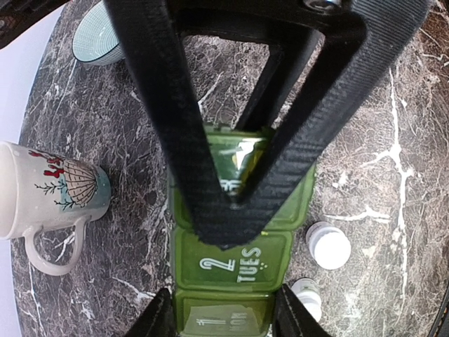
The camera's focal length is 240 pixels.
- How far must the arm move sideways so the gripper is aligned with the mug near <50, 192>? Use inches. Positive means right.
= -6.1
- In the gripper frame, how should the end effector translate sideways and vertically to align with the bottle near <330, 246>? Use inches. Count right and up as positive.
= (3.2, -1.2)
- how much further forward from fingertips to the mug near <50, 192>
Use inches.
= 3.7
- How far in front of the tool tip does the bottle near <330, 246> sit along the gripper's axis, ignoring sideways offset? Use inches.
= 2.4
